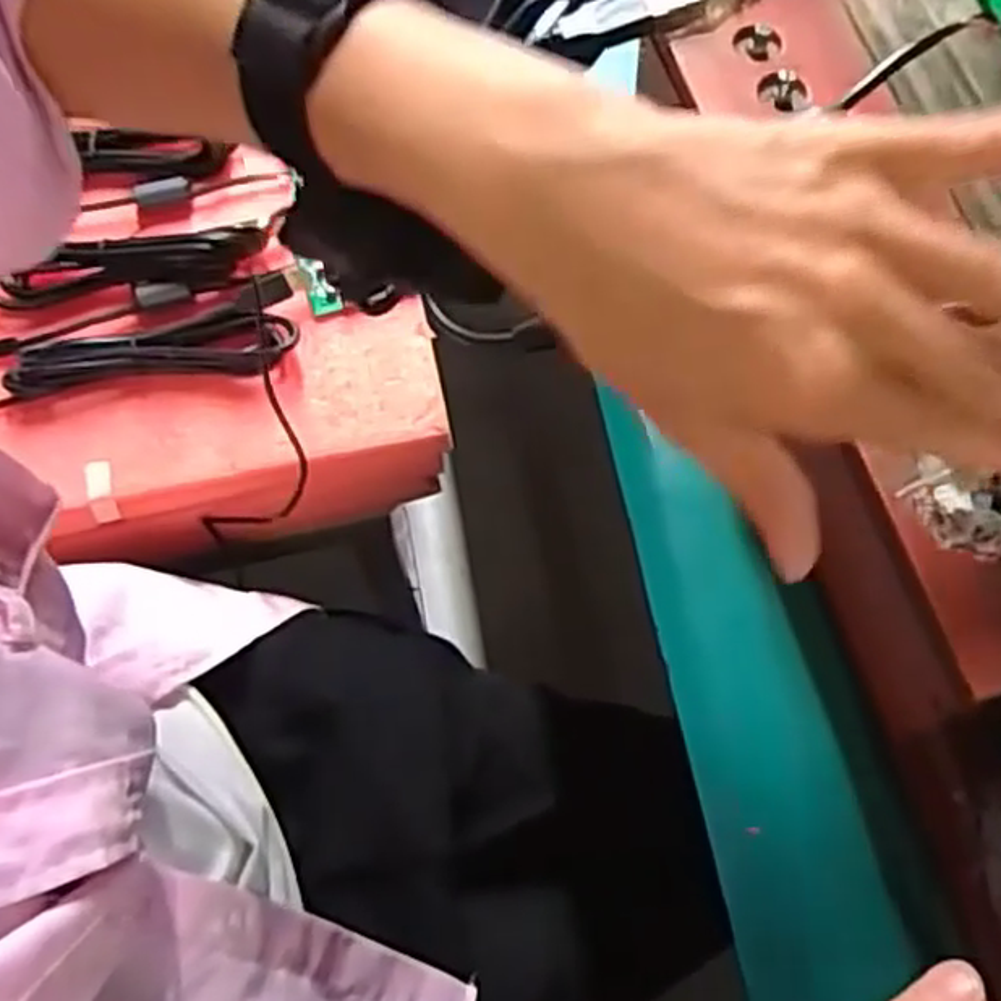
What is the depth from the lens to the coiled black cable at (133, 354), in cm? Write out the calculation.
Opposite edges: (8, 367), (299, 337)
True size across the view ~ 15.6 cm
Size in the image = sqrt((299 - 8)**2 + (367 - 337)**2) = 293 px
Focal length ~ 1030 px
Distance from the camera = focal length * true size / size in the image = 1030 * 15.6 / 293 = 54.8 cm
